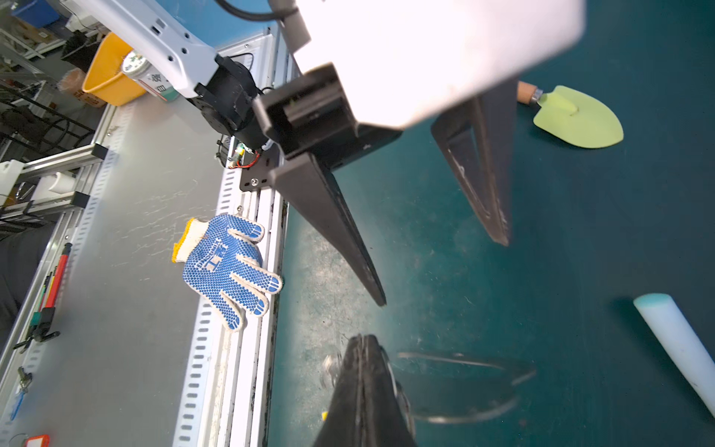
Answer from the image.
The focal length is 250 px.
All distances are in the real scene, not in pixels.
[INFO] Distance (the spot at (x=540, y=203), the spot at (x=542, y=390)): 19 centimetres
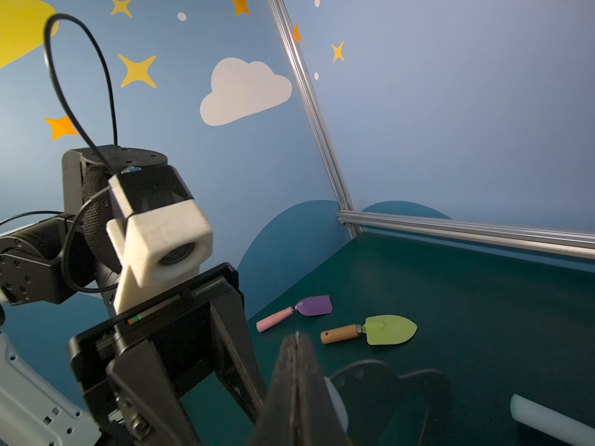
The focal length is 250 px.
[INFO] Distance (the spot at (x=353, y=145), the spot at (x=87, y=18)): 74 centimetres
